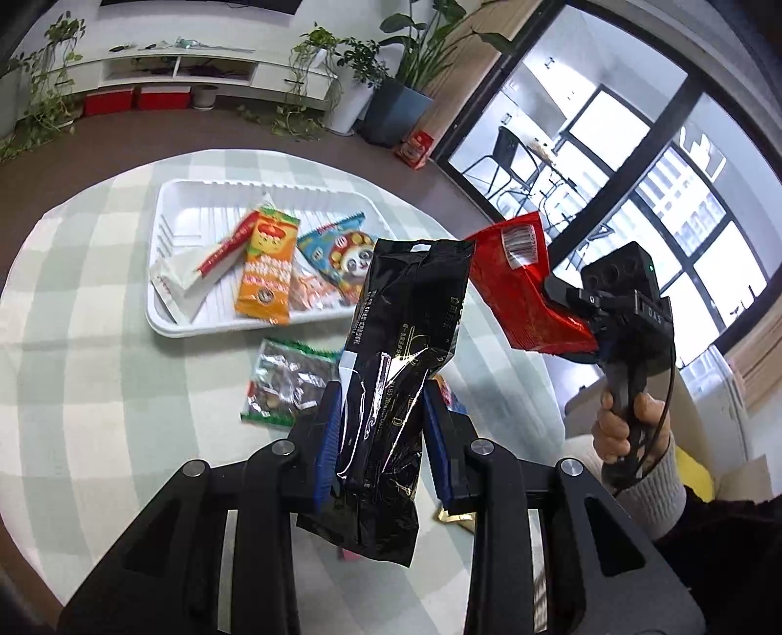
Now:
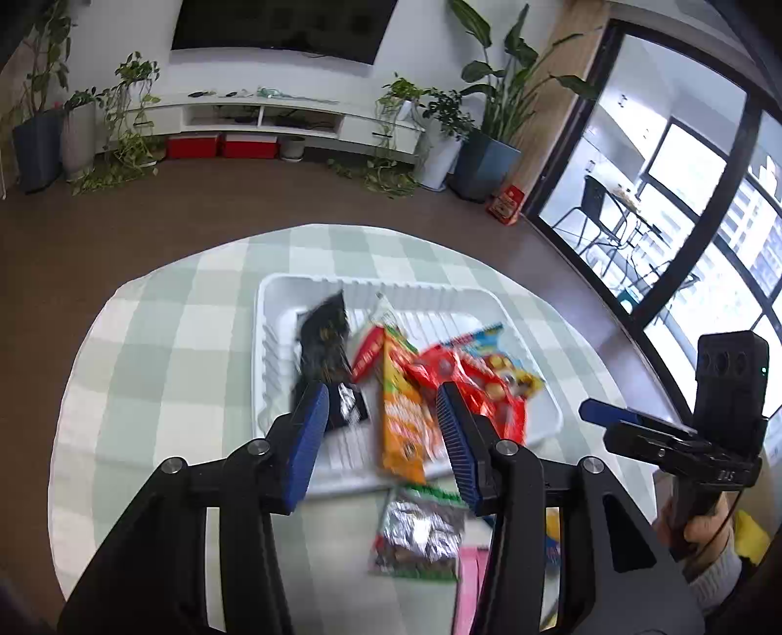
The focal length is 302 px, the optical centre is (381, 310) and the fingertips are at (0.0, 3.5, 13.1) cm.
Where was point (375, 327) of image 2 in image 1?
[253, 212]
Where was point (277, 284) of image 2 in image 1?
[175, 187]
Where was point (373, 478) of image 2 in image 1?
[231, 321]
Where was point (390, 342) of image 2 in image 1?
[262, 219]
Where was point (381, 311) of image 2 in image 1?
[261, 203]
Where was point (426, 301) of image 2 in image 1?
[303, 201]
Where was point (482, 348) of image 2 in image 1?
[344, 229]
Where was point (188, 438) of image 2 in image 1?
[96, 312]
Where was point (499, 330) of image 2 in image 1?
[361, 217]
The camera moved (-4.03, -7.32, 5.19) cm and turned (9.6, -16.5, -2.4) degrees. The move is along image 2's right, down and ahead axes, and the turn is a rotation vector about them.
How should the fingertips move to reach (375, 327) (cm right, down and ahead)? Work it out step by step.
Match in image 1: (253, 212)
Lens distortion: too large to triangulate
Estimated depth ≈ 27.3 cm
Right of the camera = (x - centre x) * depth / focal length = (375 - 381) * 27.3 / 302 = -0.5 cm
Down from the camera = (y - centre y) * depth / focal length = (327 - 310) * 27.3 / 302 = 1.5 cm
From the fingertips = (right, down, depth) - fingertips = (-0.5, 1.5, 27.3) - (0.0, 3.5, 13.1) = (-0.5, -2.0, 14.2) cm
Would closing now pinch that exact spot? no
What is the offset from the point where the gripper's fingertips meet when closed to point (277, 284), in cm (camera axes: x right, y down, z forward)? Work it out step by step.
Match in image 1: (175, 187)
Lens distortion: too large to triangulate
Estimated depth ≈ 29.5 cm
Right of the camera ≈ -10.6 cm
Down from the camera ≈ -2.7 cm
From the fingertips = (right, down, depth) - fingertips = (-10.6, -2.7, 29.5) - (0.0, 3.5, 13.1) = (-10.6, -6.2, 16.4) cm
Would closing now pinch that exact spot? no
